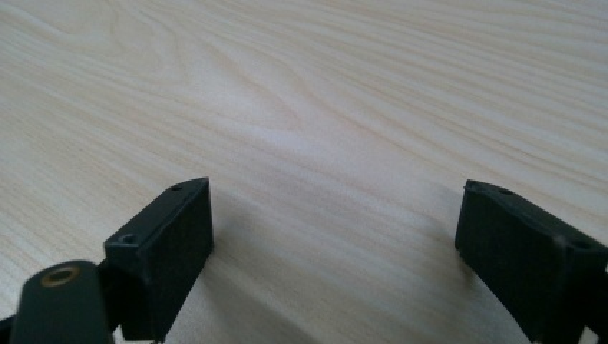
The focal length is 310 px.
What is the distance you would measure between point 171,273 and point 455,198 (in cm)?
9.3

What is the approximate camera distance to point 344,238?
102 mm

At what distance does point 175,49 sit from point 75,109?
51mm

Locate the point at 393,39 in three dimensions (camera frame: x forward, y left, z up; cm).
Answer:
(15.0, -4.4, 6.4)

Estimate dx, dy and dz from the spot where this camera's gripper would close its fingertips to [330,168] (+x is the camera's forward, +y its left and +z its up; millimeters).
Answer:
(3, -1, 8)

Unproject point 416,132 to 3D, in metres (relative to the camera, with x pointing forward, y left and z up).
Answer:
(0.123, -0.045, 0.015)

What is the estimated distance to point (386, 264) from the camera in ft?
0.321

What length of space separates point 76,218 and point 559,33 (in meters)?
0.225

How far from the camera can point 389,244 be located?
3.98 inches

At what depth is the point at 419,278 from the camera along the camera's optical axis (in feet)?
0.314

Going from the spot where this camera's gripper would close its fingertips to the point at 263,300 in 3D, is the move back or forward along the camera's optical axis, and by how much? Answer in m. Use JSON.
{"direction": "back", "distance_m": 0.020}

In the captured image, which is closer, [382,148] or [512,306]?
[512,306]

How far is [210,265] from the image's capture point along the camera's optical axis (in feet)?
0.321

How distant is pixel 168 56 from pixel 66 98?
46 mm

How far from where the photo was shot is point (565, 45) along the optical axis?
0.148m

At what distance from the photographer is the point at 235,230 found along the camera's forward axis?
103 mm

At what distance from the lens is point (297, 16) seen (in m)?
0.159

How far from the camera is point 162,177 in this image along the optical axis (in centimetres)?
11.4

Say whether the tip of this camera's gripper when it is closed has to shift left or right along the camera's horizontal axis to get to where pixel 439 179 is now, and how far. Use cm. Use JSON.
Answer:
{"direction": "right", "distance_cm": 4.0}

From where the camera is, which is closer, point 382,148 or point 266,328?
point 266,328

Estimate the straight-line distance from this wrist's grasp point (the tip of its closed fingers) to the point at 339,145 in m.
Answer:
0.019

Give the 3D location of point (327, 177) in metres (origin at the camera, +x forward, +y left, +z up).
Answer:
(0.113, -0.009, -0.002)

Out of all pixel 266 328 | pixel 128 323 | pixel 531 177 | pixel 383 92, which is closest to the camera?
pixel 128 323

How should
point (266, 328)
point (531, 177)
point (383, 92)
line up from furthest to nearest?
point (383, 92) > point (531, 177) > point (266, 328)

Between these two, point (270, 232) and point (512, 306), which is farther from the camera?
point (270, 232)

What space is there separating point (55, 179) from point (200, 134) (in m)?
0.054

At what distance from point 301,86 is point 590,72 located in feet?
0.424
